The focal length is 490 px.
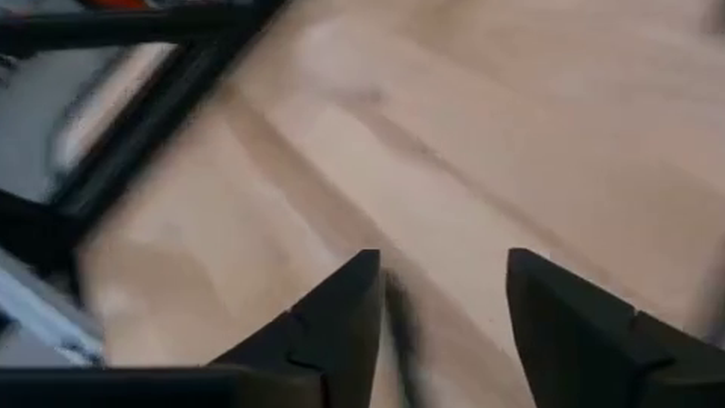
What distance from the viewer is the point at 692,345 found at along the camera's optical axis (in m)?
0.061

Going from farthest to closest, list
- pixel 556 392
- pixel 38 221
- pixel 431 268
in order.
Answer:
pixel 38 221
pixel 431 268
pixel 556 392

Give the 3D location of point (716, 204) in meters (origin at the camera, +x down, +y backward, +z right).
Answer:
(0.000, -0.163, 0.125)

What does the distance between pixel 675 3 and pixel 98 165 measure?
16.30 inches

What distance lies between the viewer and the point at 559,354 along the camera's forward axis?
0.254 feet

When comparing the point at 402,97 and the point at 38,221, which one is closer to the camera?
the point at 402,97

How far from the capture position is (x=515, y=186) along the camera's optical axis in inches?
8.23

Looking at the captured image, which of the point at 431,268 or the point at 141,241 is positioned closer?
the point at 431,268

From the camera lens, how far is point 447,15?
0.278m

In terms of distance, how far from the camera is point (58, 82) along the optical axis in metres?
2.962

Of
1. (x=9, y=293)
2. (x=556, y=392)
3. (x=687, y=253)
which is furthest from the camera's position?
(x=9, y=293)

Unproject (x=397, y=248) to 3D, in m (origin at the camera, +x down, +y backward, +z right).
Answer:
(0.021, -0.230, 0.017)

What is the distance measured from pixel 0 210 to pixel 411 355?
0.322 meters

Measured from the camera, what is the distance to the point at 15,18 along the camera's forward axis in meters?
0.312

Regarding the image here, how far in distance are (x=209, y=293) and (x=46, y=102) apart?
3220mm

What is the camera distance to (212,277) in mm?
295

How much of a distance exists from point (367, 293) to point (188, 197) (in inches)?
11.36

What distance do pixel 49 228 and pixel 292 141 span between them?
8.57 inches

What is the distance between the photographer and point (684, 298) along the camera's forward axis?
157 millimetres

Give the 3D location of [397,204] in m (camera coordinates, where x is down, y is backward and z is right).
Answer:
(0.000, -0.241, 0.018)

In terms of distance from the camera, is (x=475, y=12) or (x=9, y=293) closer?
(x=475, y=12)

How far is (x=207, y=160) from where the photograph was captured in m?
0.350

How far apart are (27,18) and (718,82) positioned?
1.249 feet
